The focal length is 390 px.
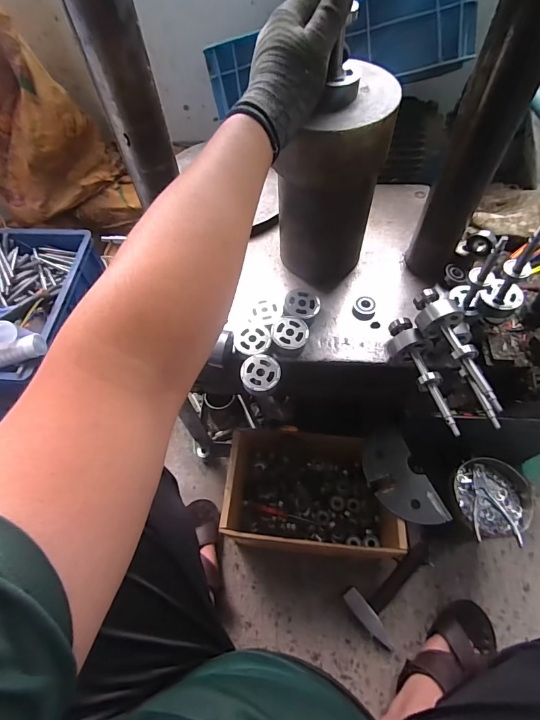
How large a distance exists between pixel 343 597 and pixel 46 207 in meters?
1.161

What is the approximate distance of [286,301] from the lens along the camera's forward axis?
1.850 feet

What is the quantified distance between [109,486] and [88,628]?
6.6 cm

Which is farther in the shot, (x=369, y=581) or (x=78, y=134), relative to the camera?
(x=78, y=134)

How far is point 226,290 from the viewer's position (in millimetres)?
277

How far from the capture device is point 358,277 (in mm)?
615

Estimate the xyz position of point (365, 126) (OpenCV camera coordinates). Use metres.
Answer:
(0.096, -0.236, 0.384)

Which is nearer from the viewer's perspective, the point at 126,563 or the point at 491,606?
the point at 126,563

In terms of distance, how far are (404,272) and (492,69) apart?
28.2 cm

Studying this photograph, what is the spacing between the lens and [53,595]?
169 millimetres

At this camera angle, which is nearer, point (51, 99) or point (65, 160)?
point (51, 99)

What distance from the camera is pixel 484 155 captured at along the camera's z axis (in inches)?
17.15

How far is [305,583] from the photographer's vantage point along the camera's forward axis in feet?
2.639

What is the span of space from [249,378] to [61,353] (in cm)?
31.6

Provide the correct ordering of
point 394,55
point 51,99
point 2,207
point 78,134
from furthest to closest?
point 2,207, point 78,134, point 51,99, point 394,55

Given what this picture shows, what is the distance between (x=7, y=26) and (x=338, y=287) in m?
0.845

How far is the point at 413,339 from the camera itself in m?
0.499

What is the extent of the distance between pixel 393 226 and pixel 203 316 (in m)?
0.524

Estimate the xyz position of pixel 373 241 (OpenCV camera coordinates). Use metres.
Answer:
(0.173, -0.202, 0.651)

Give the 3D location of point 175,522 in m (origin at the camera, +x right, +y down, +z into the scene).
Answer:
(-0.117, 0.199, 0.480)

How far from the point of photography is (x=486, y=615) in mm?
755

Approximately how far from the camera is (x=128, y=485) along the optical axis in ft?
0.694

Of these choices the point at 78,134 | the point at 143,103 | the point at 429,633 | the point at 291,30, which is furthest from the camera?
the point at 78,134
